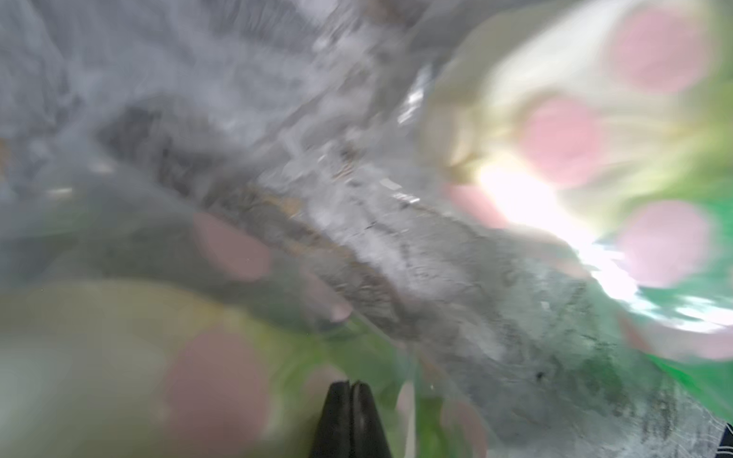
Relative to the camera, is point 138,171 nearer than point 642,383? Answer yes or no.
Yes
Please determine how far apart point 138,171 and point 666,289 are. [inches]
7.0
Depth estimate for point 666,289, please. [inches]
4.0
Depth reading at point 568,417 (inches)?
11.6
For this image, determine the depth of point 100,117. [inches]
4.0
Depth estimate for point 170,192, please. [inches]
4.6
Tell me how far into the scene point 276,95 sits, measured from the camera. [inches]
5.1
